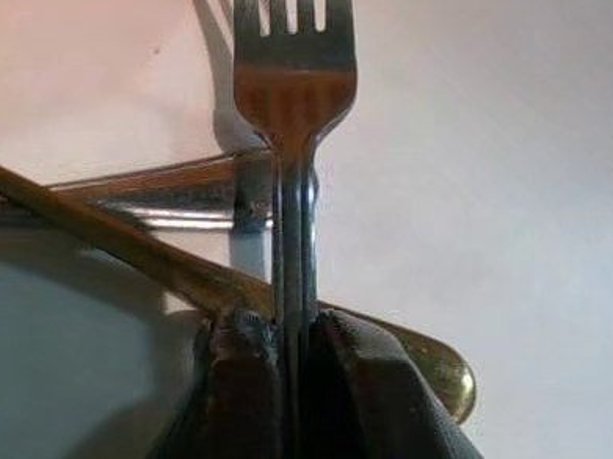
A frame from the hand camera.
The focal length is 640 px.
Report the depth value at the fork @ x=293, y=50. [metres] 0.131 metres
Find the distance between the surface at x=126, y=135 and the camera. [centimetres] 13.7 centimetres
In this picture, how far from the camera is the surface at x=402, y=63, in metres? 0.164 metres
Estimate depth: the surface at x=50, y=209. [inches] 4.6 inches
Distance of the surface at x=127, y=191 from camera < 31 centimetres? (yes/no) yes
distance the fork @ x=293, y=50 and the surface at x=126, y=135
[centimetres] 4.0 centimetres
